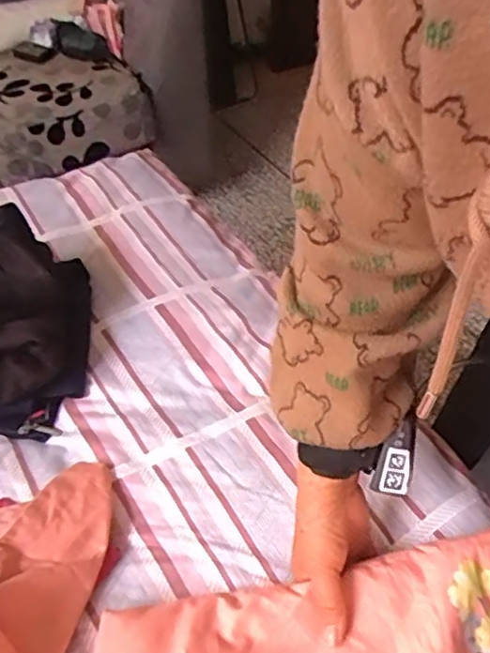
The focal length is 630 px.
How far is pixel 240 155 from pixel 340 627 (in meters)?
1.630

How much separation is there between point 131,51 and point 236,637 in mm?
1452

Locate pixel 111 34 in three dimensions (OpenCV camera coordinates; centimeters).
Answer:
(-33.0, -71.7, 163.8)

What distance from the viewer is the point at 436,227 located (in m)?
0.328

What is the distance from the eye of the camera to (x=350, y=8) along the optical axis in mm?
287

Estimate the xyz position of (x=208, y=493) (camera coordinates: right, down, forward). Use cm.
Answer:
(-3.5, 16.6, 61.2)

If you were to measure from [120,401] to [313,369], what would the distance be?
1.011 feet

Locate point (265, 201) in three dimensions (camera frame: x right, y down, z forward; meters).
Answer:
(0.060, -0.359, 1.888)

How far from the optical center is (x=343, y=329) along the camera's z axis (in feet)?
1.428

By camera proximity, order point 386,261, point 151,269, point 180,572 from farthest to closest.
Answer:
point 151,269 > point 180,572 > point 386,261

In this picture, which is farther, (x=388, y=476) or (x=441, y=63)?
(x=388, y=476)

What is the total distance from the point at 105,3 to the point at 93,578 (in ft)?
4.937

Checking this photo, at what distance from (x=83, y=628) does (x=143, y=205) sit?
0.601 metres

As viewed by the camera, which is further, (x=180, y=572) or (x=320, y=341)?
(x=180, y=572)

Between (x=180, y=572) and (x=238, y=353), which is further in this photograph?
(x=238, y=353)

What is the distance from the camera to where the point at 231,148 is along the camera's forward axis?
6.288ft

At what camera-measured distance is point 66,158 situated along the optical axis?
154.2 cm

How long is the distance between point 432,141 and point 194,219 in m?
0.656

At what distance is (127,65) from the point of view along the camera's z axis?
62.41 inches

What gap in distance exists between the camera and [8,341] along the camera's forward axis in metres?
0.661

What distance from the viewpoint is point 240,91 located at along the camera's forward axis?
2197mm

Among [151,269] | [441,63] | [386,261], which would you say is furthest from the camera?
[151,269]

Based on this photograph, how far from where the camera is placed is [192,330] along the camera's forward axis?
76.2 centimetres
